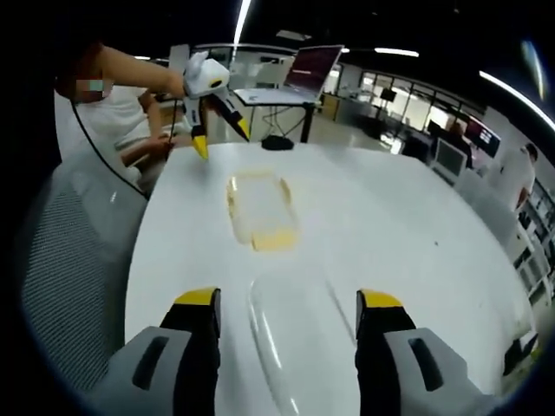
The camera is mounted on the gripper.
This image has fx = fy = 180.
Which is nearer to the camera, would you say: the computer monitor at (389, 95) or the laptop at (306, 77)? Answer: the laptop
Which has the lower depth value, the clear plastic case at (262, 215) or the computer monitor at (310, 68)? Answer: the clear plastic case
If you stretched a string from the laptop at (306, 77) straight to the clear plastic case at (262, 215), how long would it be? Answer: 60.6 cm
